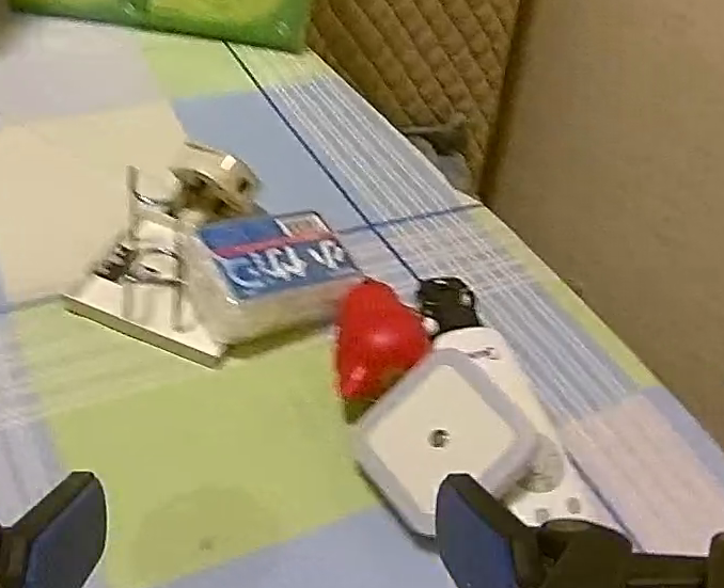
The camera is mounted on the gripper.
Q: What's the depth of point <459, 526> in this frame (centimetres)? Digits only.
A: 13.0
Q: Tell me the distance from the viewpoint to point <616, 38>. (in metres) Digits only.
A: 0.939
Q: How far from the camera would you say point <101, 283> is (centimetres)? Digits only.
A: 40.6
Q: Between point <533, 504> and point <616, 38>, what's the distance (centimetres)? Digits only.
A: 77.5
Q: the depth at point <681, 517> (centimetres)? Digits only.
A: 36.2
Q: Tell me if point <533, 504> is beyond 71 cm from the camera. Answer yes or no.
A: No
